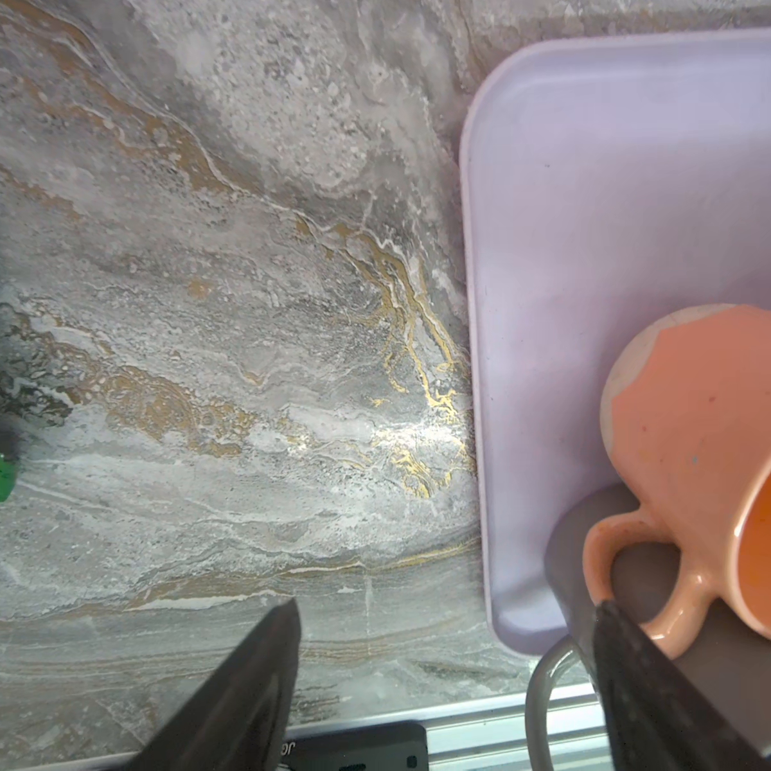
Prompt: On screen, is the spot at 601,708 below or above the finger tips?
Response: below

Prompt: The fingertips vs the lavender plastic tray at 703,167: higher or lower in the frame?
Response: lower

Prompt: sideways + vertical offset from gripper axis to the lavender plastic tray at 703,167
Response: right: 4.1 inches / up: 3.2 inches

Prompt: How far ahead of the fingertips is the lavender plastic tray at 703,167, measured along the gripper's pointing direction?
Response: approx. 5.2 inches

